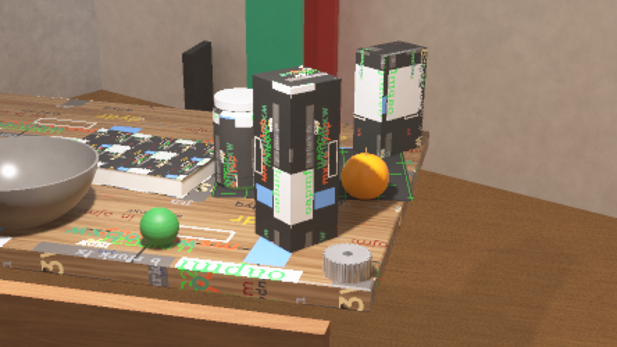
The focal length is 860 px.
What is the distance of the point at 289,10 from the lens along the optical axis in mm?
2709

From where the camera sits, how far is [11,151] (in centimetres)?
115.1

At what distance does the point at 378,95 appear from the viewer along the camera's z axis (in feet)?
4.171

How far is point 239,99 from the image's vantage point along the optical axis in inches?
45.08

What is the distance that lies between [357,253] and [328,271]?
0.040m

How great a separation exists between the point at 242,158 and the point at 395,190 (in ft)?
0.702

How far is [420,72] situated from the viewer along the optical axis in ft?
4.294

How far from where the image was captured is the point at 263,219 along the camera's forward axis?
40.37 inches

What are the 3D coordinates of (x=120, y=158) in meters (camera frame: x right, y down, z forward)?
(-0.260, -0.019, 1.209)

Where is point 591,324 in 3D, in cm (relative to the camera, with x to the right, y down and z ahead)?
(89.9, 47.7, 265.2)

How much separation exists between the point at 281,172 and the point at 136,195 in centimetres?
27.2

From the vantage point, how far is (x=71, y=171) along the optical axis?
3.742ft

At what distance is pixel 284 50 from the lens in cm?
275.8

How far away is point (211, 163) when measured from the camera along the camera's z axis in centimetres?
122.2

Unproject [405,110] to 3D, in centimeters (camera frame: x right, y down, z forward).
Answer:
(14.7, -9.6, 130.9)
